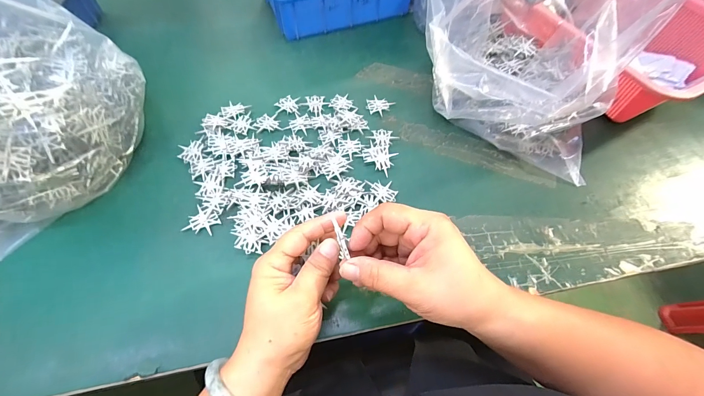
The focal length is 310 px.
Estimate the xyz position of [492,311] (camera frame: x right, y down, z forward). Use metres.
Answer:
(0.091, 0.074, 0.199)

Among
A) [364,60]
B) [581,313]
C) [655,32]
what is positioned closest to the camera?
[581,313]

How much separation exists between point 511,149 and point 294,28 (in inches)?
14.44

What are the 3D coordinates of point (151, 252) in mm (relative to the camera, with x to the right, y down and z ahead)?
(-212, 58, 324)

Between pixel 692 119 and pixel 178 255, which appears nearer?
pixel 178 255

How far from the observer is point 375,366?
0.981 ft

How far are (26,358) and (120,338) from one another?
79mm

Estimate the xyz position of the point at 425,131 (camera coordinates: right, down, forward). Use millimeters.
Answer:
(99, -89, 411)

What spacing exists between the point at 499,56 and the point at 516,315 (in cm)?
33.9

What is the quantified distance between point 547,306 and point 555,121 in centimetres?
25.2

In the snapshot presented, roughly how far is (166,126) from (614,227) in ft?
1.820

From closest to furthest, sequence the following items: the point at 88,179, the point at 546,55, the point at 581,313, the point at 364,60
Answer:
the point at 581,313
the point at 88,179
the point at 546,55
the point at 364,60

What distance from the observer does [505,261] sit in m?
0.324

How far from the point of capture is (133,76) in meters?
0.370

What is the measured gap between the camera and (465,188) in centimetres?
36.8

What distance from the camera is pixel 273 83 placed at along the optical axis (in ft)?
1.469

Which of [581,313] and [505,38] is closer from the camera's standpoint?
[581,313]

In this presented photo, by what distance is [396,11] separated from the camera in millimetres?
518

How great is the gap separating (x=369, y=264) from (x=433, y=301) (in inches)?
1.90

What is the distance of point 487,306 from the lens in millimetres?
198

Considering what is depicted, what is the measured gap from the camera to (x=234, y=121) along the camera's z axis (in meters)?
0.404

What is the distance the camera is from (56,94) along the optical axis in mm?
286

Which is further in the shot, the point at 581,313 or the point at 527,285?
the point at 527,285
